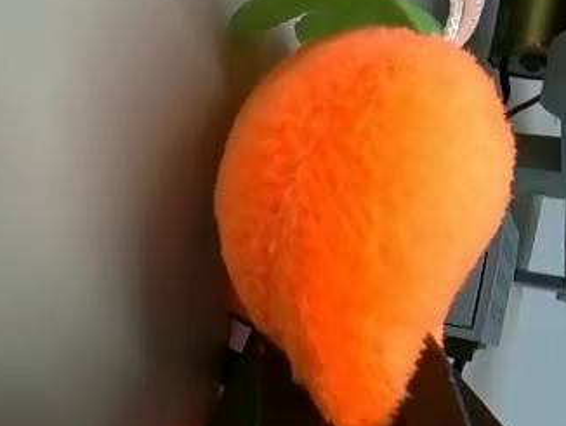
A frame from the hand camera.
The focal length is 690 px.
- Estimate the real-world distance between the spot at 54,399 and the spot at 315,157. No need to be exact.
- around 0.04m
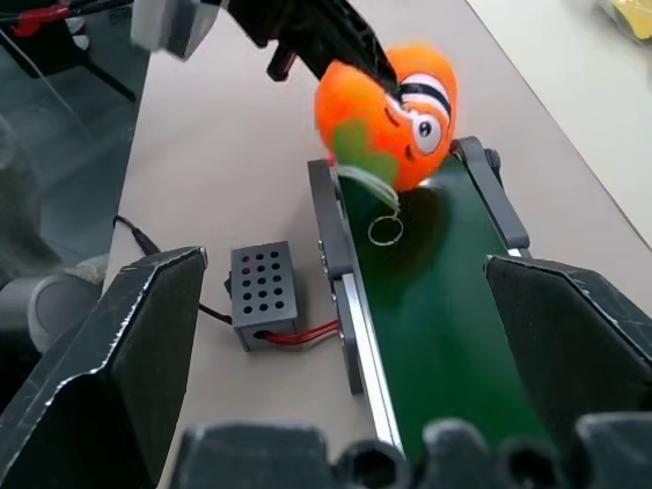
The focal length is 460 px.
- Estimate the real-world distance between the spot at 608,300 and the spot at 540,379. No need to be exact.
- around 0.02m
